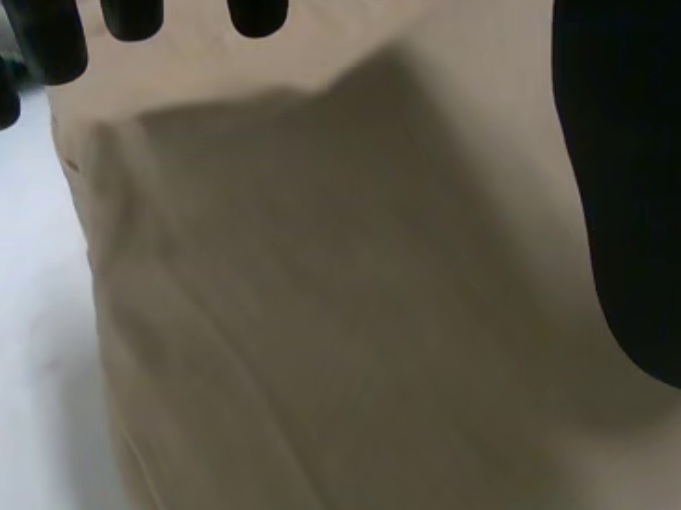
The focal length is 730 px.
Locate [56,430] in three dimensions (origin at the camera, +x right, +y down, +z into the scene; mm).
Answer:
(-78, 49, 194)

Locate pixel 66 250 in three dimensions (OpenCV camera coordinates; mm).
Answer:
(-100, -2, 258)

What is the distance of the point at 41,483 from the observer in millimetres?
184

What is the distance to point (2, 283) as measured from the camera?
25.3 cm

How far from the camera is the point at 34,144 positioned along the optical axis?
1.082 feet

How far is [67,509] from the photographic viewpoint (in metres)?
0.177

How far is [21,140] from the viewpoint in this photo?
335 mm

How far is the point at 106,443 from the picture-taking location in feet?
0.619

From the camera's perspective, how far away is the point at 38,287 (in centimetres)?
24.5

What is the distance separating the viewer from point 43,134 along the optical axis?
334 millimetres

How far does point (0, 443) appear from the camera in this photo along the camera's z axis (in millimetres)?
195
